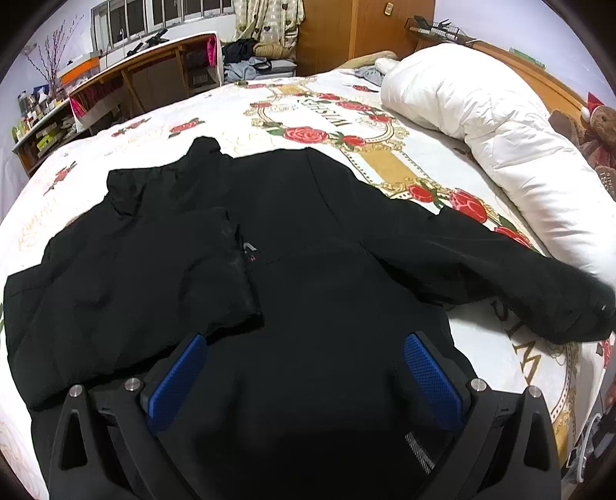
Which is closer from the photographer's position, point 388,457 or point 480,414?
point 480,414

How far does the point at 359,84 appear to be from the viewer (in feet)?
2.556

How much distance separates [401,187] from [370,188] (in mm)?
109

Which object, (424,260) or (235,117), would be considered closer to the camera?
(424,260)

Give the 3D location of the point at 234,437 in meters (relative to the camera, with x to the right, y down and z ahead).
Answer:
(-0.046, 0.115, 0.120)

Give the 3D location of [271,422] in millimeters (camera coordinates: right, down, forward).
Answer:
(-22, 104, 128)

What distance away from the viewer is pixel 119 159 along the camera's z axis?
16.37 inches

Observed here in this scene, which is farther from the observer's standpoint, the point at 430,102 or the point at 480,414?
the point at 430,102

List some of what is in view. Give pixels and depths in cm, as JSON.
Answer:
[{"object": "black jacket", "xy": [308, 238], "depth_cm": 21.6}, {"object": "white duvet", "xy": [481, 126], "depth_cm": 32.1}, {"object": "bed", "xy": [127, 138], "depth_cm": 50.3}]

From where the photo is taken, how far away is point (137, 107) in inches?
37.11

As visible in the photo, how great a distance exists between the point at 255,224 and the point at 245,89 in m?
0.826

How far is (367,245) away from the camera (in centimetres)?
20.6

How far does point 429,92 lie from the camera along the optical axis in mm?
382

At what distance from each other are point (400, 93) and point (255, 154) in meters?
0.461

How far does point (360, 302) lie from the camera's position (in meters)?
0.180

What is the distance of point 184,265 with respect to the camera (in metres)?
0.167

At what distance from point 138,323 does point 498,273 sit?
295 mm

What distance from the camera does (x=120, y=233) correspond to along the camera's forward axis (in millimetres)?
220
